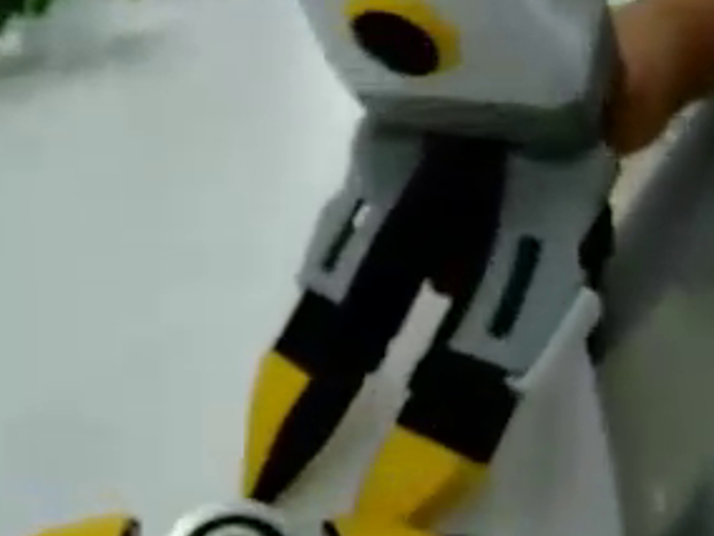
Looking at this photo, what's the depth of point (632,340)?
Its depth is about 9.5 inches.
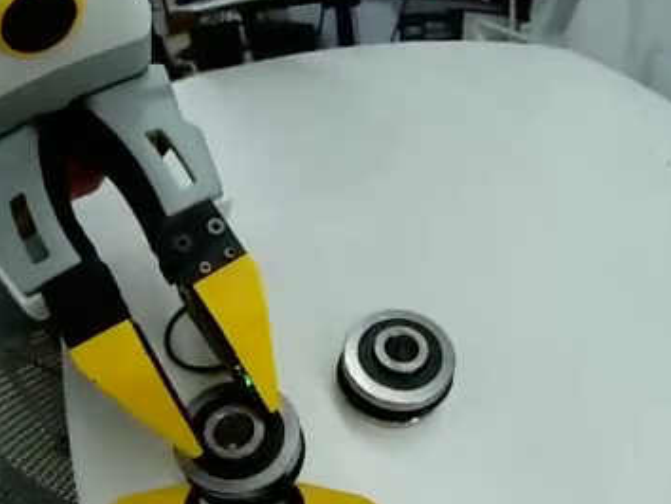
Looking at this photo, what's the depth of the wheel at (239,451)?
Its depth is about 4.2 inches.
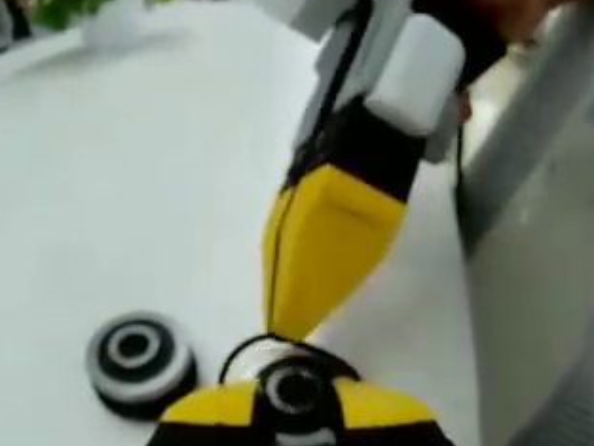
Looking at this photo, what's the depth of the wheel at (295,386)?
Its depth is about 5.0 inches.
